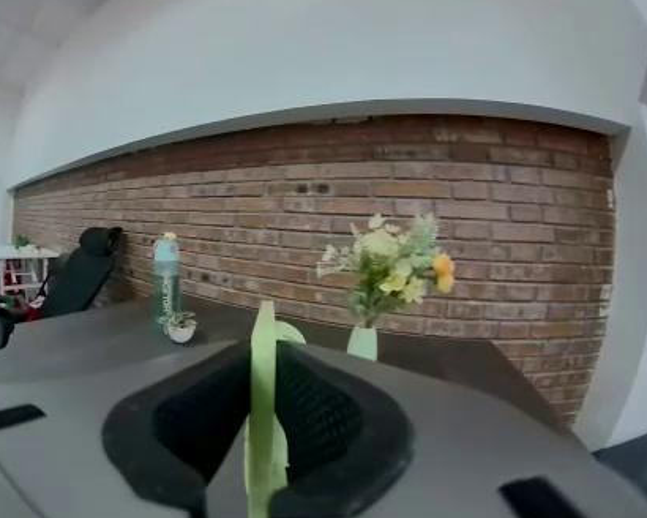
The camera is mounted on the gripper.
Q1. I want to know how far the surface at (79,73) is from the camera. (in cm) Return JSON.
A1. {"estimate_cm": 86.4}

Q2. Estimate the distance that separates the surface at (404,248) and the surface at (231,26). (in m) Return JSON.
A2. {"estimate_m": 1.035}

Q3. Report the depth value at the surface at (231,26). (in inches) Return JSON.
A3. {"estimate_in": 24.7}

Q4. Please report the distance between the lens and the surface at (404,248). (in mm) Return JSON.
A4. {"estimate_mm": 355}

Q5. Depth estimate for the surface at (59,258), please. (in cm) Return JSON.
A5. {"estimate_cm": 111.7}

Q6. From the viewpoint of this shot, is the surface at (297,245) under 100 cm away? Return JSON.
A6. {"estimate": true}

